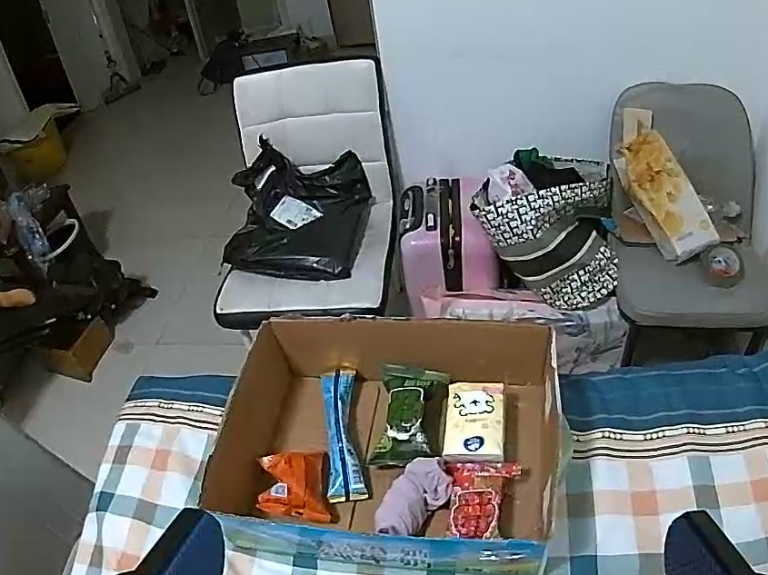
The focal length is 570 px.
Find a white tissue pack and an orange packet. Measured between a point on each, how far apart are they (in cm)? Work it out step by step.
White tissue pack: pixel (474, 422), depth ≈ 57.8 cm
Orange packet: pixel (293, 486), depth ≈ 54.9 cm
Gap across the image ≈ 19.6 cm
Depth gap = 57.8 - 54.9 = 2.9 cm
Distance = √(gap across the image² + depth gap²) = √(19.6² + 2.9²) = 19.8 cm
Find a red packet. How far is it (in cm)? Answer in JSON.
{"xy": [479, 501], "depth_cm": 53.7}
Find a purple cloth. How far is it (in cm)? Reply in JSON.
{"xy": [413, 495], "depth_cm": 54.1}
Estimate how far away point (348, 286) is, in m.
1.256
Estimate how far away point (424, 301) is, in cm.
130.7
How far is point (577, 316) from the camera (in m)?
1.237
